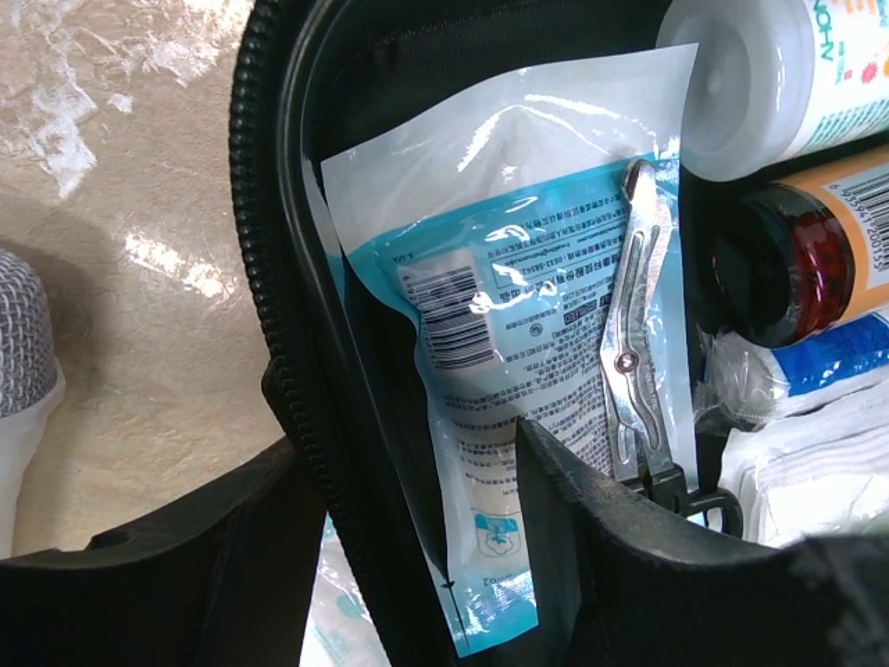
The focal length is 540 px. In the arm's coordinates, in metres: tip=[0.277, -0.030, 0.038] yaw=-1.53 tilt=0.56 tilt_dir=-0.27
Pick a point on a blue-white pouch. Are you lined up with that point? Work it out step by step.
Blue-white pouch: at (479, 216)
Where the gripper would land: (423, 427)
Offset right in the image ≈ 0.012 m
Offset up in the image ≈ 0.058 m
Image right, in the arm's axes = (cos(yaw), sin(yaw)) = (cos(-1.53), sin(-1.53)) = (0.041, -0.999)
Image up, in the arm's axes = (-sin(yaw), cos(yaw)) = (0.999, 0.041)
Move = offset right · image right + offset up · image up = 0.012 · (0.041, -0.999) + 0.058 · (0.999, 0.041) = (0.058, -0.010) m
Goal = tip + move = (0.277, -0.030) + (0.058, -0.010) = (0.335, -0.040) m
Length of the move = √(0.058² + (-0.010)²) = 0.059 m
Lined up (within 0.02 m)? 0.059 ≥ 0.02, so no
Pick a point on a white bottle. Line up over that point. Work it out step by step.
White bottle: at (792, 72)
Where the gripper would land: (423, 427)
Offset right in the image ≈ 0.073 m
Offset up in the image ≈ 0.088 m
Image right, in the arm's axes = (cos(yaw), sin(yaw)) = (cos(-1.53), sin(-1.53)) = (0.041, -0.999)
Image up, in the arm's axes = (-sin(yaw), cos(yaw)) = (0.999, 0.041)
Move = offset right · image right + offset up · image up = 0.073 · (0.041, -0.999) + 0.088 · (0.999, 0.041) = (0.091, -0.069) m
Goal = tip + move = (0.277, -0.030) + (0.091, -0.069) = (0.368, -0.099) m
Length of the move = √(0.091² + (-0.069)²) = 0.114 m
Lined up before moving (within 0.02 m)? 0.114 ≥ 0.02, so no
